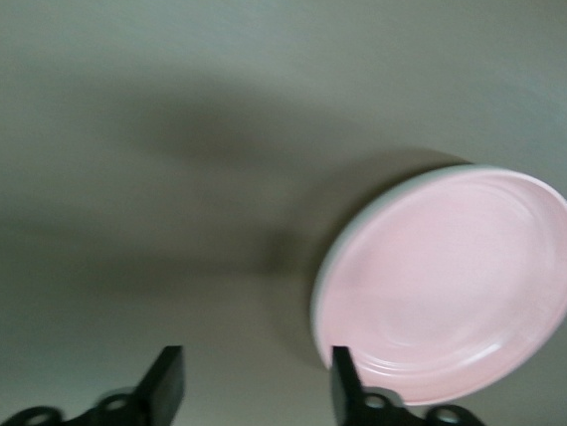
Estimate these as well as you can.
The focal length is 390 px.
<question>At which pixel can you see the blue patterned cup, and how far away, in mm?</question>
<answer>not in frame</answer>
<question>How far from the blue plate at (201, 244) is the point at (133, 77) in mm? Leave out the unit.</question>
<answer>blue plate not found</answer>
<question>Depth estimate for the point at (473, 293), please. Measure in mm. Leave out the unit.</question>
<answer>302</answer>
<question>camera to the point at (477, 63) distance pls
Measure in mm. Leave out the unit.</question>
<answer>239</answer>
